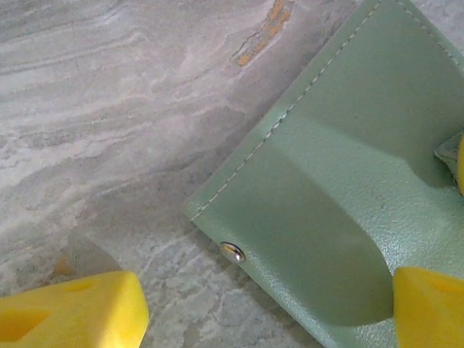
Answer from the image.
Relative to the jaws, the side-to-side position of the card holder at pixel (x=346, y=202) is 2cm right.
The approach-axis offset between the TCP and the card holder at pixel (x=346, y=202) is 1cm.
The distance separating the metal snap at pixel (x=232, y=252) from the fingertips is 1cm.
